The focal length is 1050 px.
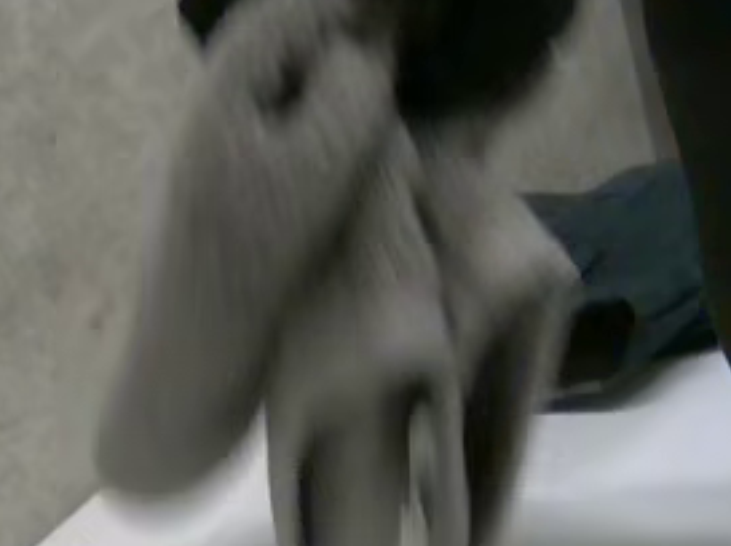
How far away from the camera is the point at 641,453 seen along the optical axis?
1.688 ft

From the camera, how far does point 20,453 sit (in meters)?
0.730

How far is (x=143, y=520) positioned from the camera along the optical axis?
0.686m

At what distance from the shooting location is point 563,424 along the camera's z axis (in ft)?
1.877

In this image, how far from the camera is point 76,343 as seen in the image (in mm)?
785

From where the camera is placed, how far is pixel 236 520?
62.3 cm

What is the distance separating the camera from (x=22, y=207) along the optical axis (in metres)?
0.766

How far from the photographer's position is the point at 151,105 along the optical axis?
34.96 inches

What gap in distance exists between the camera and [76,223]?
804mm
